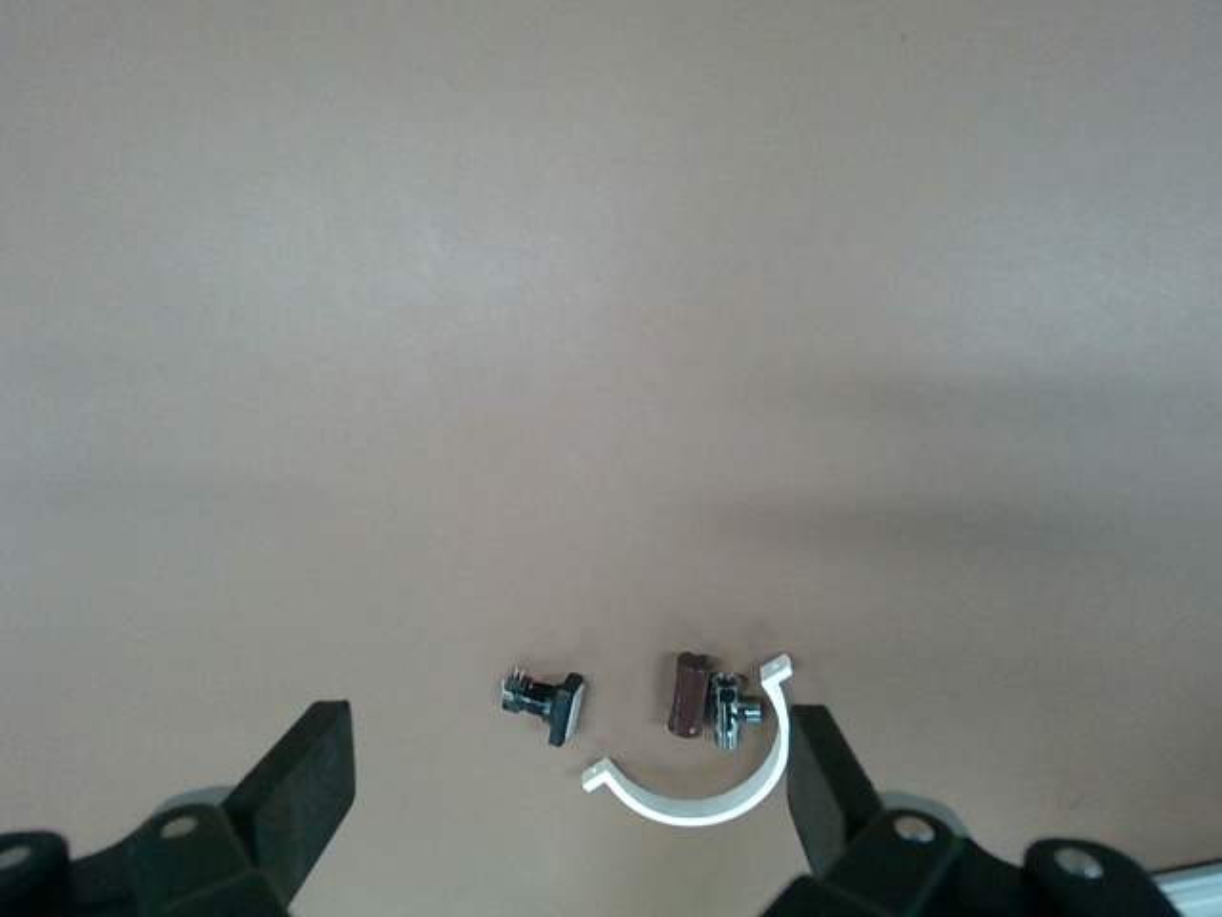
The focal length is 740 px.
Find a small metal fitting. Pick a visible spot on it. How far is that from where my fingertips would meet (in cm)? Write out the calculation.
Where the fingertips would meet: at (570, 746), depth ≈ 16.4 cm
Small metal fitting: at (736, 707), depth ≈ 58.8 cm
Ahead = object depth − fingertip depth = 58.8 − 16.4 = 42.4 cm
Right of the fingertips ≈ 10.5 cm
Down from the fingertips ≈ 12.9 cm
Distance = √(ahead² + right² + down²) = √(42.4² + 10.5² + 12.9²) = 45.5 cm
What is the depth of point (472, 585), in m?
0.603
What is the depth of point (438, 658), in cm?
61.7
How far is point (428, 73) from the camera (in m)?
0.528
